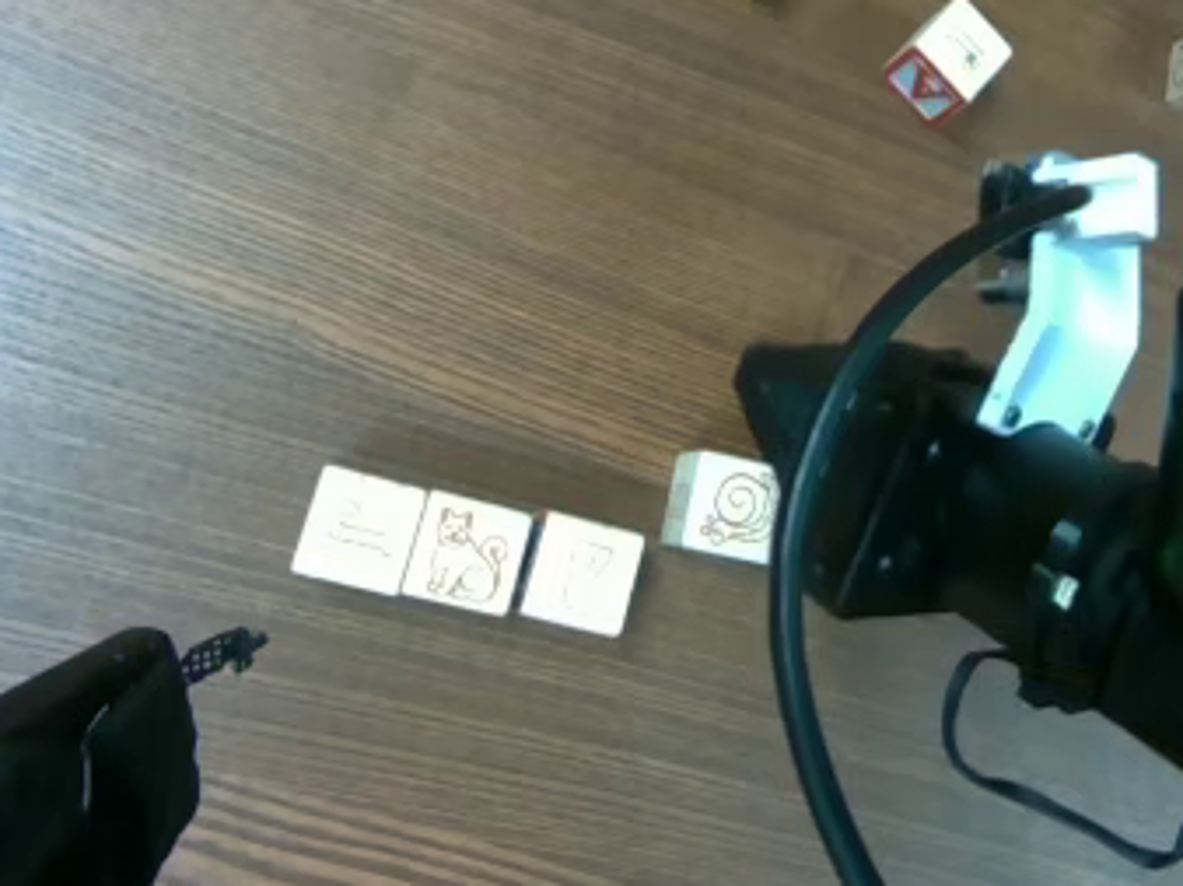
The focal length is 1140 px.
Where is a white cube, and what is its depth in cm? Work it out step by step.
Location: (586, 562)
Endpoints: (533, 562), (632, 587)
Size in the image = √((632 − 533)² + (587 − 562)²) = 102 px
True size ≈ 3.0 cm
Distance from the camera = focal length × true size ÷ size in the image = 1140 × 3.0 ÷ 102 = 33.5 cm
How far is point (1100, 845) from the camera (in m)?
0.40
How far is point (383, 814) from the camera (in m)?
0.33
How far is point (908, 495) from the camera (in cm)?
28.2
